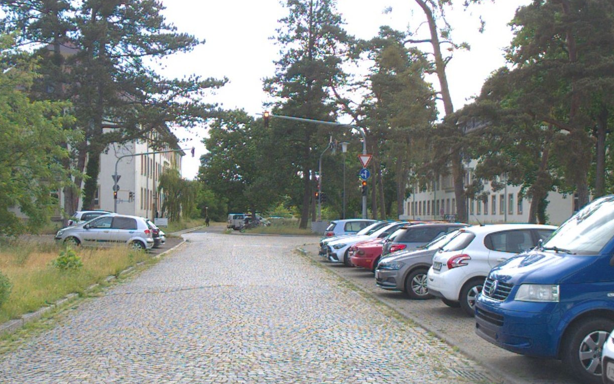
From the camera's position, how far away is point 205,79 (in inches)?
2084

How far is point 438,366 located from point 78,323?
540 cm

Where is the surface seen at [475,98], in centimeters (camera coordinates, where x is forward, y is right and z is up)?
(3537, 719, 380)

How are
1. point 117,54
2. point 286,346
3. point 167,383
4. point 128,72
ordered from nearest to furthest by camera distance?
point 167,383, point 286,346, point 128,72, point 117,54

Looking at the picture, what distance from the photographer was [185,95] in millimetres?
51342

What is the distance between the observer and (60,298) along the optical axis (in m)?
14.4

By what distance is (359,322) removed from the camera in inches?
472

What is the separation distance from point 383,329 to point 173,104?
41680 millimetres

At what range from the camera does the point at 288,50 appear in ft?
241

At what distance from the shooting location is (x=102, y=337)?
10.1 metres

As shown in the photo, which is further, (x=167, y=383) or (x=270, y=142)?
(x=270, y=142)

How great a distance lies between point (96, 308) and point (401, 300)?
5.96 metres

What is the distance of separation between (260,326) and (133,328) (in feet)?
5.78

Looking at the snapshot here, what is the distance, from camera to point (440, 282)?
14187 mm

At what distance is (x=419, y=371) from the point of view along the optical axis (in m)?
8.64

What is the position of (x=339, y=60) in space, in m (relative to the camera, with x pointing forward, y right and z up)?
(71.42, 2.81, 10.95)

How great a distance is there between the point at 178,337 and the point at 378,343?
2.50m

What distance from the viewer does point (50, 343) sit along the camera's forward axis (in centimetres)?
963

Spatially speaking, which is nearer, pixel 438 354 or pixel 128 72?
pixel 438 354

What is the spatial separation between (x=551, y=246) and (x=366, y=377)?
2702 mm

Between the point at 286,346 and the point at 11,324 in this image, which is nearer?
the point at 286,346

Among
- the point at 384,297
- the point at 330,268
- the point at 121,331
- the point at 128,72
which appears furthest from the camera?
the point at 128,72

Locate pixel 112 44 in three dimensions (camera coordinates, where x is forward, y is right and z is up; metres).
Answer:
(46.15, -11.14, 8.06)
